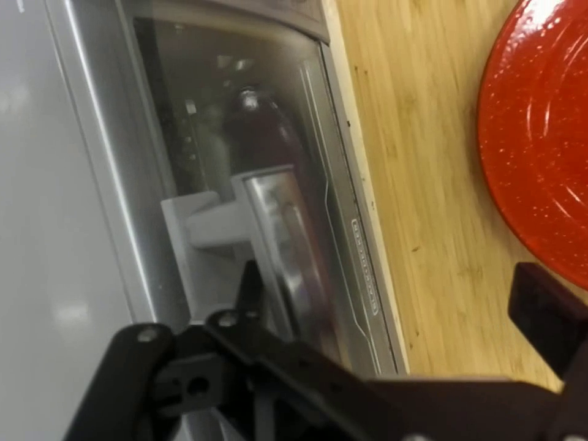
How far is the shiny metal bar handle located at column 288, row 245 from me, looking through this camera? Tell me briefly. Maybe 5.4 inches.
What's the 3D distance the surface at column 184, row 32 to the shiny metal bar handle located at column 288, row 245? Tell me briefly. Around 5.2 inches, point to point.
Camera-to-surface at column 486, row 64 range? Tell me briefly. It's about 12.0 inches away.
